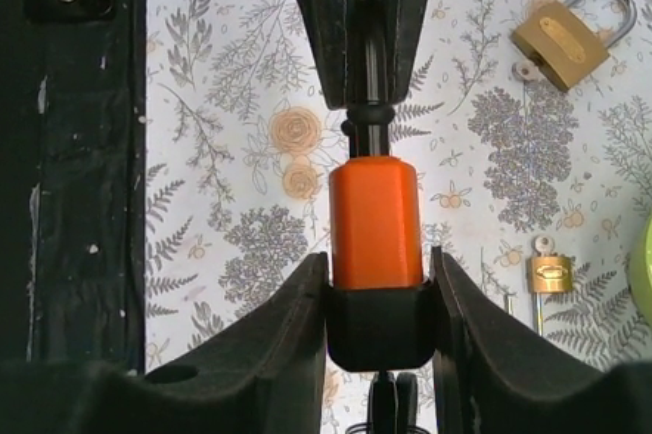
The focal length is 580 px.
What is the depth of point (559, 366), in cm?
7.7
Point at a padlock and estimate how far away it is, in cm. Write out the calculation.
Position in the image: (552, 39)
Opposite edges: (554, 1), (606, 58)
Apparent span = √((606 − 554)² + (58 − 1)²) = 77 px
Actual span ≈ 6.4 cm
Distance = focal length × actual span ÷ apparent span = 580 × 6.4 ÷ 77 = 48.2 cm
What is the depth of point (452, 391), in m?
0.092
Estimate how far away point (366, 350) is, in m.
0.112
